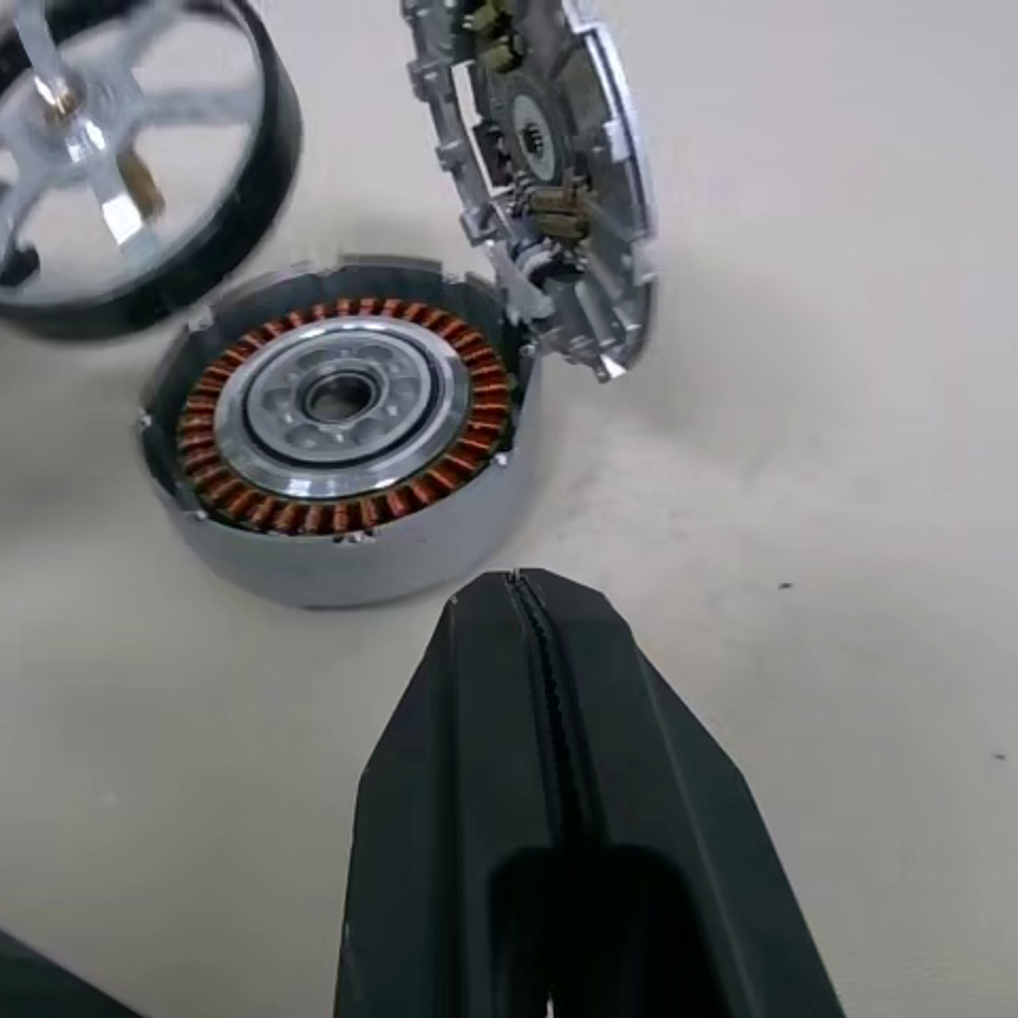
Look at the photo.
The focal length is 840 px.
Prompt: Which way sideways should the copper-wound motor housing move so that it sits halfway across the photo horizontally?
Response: right

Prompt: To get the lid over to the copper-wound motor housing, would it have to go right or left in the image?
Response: left

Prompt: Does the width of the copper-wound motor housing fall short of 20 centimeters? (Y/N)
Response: Y

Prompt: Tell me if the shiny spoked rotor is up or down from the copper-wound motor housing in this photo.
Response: up

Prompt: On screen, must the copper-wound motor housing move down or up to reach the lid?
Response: up

